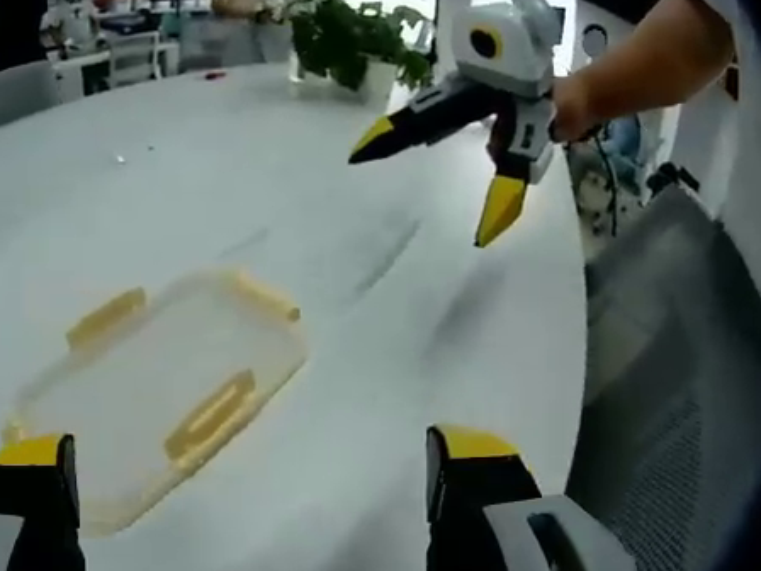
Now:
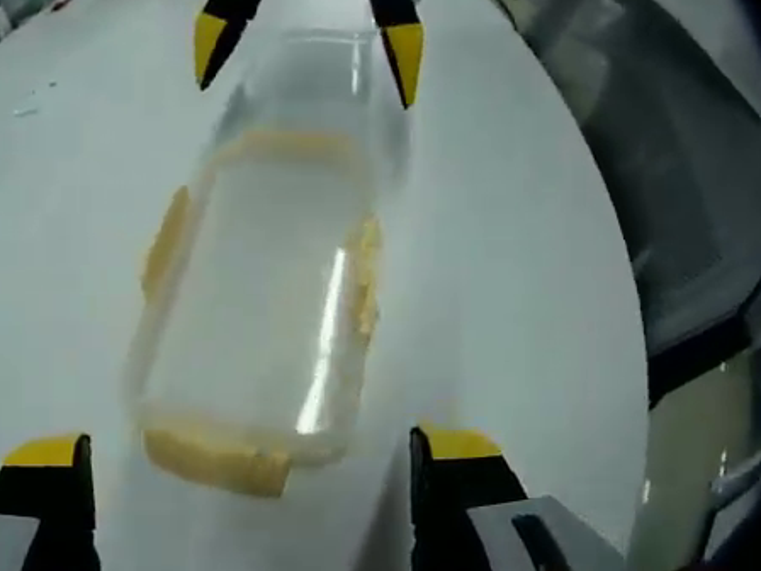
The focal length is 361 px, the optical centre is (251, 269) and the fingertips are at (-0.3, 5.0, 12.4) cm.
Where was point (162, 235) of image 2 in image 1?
[102, 311]
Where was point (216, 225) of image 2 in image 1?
[156, 325]
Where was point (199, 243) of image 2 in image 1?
[134, 332]
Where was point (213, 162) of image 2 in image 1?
[190, 278]
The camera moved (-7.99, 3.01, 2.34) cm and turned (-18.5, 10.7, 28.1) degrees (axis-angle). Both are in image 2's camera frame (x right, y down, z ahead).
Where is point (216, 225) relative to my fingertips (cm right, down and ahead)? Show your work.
In image 1: (156, 325)
Lens distortion: small
With the camera's turn undone = (156, 325) rotated by (18.5, -10.7, -28.1) degrees = (96, 269)
Disparity in x = 96 - 216 = -120 px
Pixels from centre = 96 - 251 = -155 px
Depth = (focal length * move right - pixels from centre * move ahead) / disparity = (361 * (-7.99) - (-155) * 2.34) / (-120) = (-2884.39 - (-362.7)) / (-120) = -2521.69 / (-120) = 21.0 cm
Right of the camera = (x - centre x) * depth / focal length = (216 - 251) * 21.0 / 361 = -2.0 cm
Down from the camera = (y - centre y) * depth / focal length = (225 - 269) * 21.0 / 361 = -2.6 cm
From the fingertips = (right, down, depth) - fingertips = (-2.0, -2.6, 21.0) - (-0.3, 5.0, 12.4) = (-1.7, -7.6, 8.6) cm
Would the fingertips close on that exact spot? no
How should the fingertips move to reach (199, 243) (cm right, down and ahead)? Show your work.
In image 1: (134, 332)
Lens distortion: small
With the camera's turn undone = (134, 332) rotated by (18.5, -10.7, -28.1) degrees = (79, 286)
Disparity in x = 79 - 199 = -120 px
Pixels from centre = 79 - 251 = -172 px
Depth = (focal length * move right - pixels from centre * move ahead) / disparity = (361 * (-7.99) - (-172) * 2.34) / (-120) = (-2884.39 - (-402.48)) / (-120) = -2481.91 / (-120) = 20.7 cm
Right of the camera = (x - centre x) * depth / focal length = (199 - 251) * 20.7 / 361 = -3.0 cm
Down from the camera = (y - centre y) * depth / focal length = (243 - 269) * 20.7 / 361 = -1.5 cm
From the fingertips = (right, down, depth) - fingertips = (-3.0, -1.5, 20.7) - (-0.3, 5.0, 12.4) = (-2.7, -6.5, 8.3) cm
Would the fingertips close on that exact spot? no
